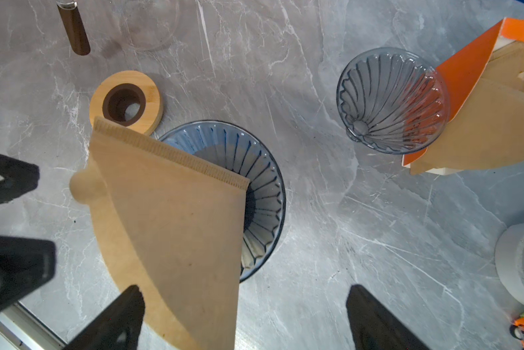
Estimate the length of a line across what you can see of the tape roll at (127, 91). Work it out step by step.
Physical size ≈ 10.0 cm
Opposite edges: (93, 94), (162, 106)
Size in pixels = √((162 - 93)² + (106 - 94)²) = 70 px
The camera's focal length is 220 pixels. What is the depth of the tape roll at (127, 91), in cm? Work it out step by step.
Depth = focal length · physical size / size in pixels = 220 · 10.0 / 70 = 31.4 cm
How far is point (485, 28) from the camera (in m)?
0.33
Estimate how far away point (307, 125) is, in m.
0.32
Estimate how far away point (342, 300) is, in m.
0.27
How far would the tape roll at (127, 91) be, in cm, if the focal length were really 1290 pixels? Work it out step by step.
Depth = focal length · physical size / size in pixels = 1290 · 10.0 / 70 = 184.3 cm
